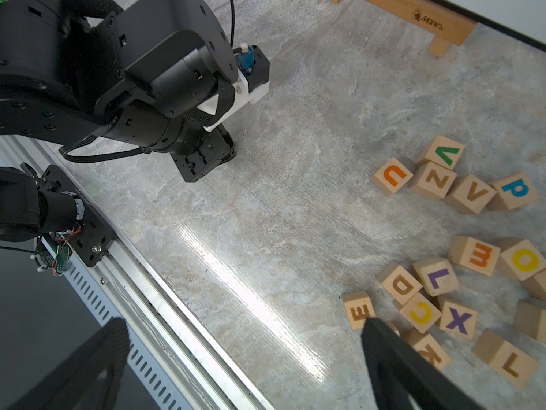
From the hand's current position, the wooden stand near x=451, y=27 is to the right.
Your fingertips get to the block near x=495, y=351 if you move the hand 247 mm right, 158 mm down and 94 mm forward.
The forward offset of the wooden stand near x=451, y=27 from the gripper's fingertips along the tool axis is 250 mm.
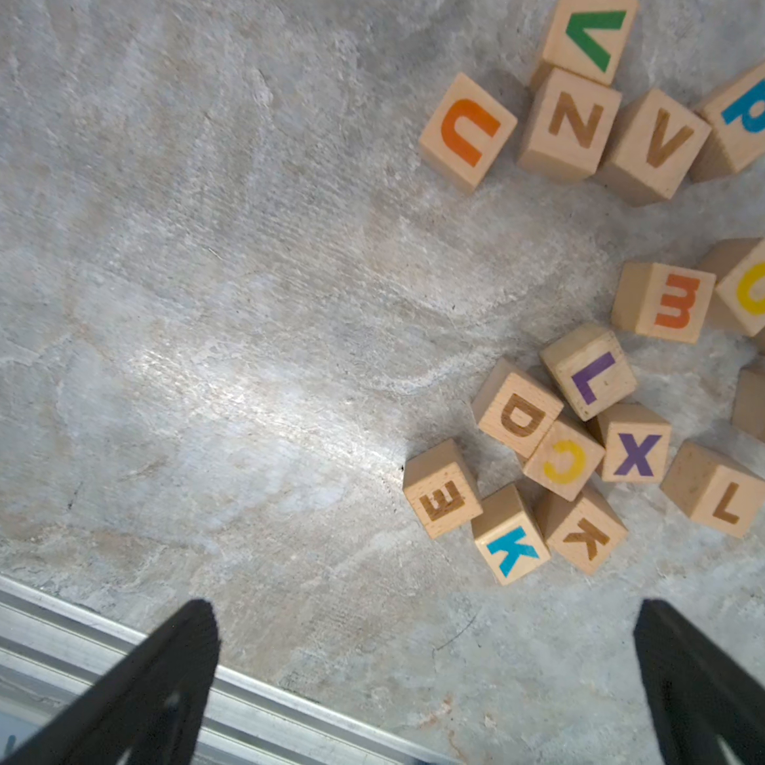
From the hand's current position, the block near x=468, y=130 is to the right.
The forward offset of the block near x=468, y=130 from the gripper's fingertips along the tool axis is 136 mm.
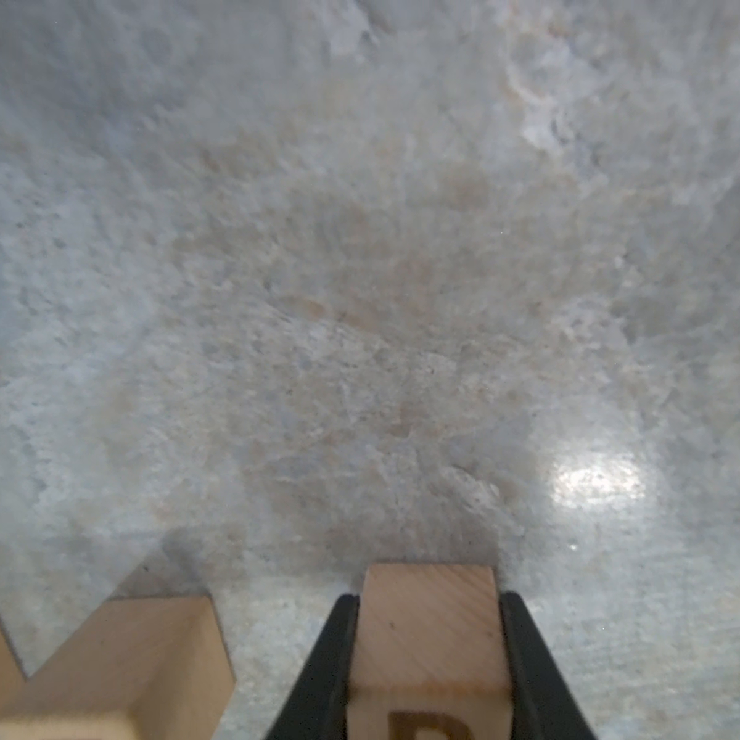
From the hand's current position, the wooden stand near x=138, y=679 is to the left.
